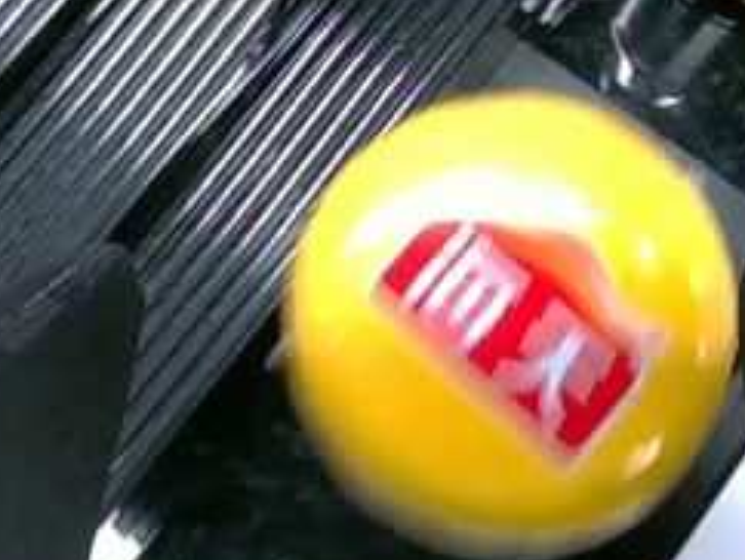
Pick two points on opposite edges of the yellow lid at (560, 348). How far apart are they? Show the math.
Actual size ≈ 3.3 cm
Endpoints: (309, 223), (711, 424)
Size in pixels = sqrt((711 - 309)^2 + (424 - 223)^2) = 449 px
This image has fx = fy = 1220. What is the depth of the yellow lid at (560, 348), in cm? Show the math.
Depth = focal length * actual size / size in pixels = 1220 * 3.3 / 449 = 9.0 cm
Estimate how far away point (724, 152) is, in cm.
27.9
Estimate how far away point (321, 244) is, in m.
0.090
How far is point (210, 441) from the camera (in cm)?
25.6
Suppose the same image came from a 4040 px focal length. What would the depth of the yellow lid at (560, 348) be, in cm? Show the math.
Depth = focal length * actual size / size in pixels = 4040 * 3.3 / 449 = 29.7 cm
